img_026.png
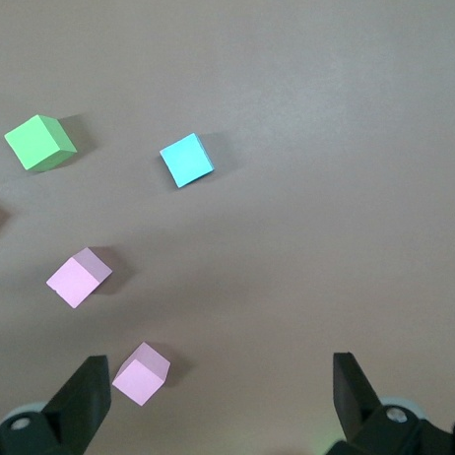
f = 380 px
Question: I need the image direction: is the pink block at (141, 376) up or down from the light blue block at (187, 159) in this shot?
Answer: down

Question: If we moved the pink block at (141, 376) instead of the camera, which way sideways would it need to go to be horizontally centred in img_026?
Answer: right

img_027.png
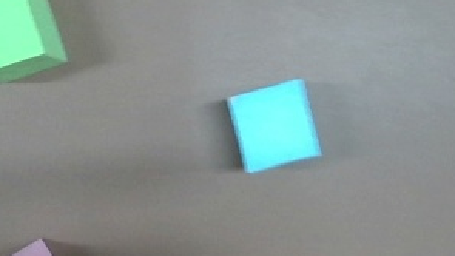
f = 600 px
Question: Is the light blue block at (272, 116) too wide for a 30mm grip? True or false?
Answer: true

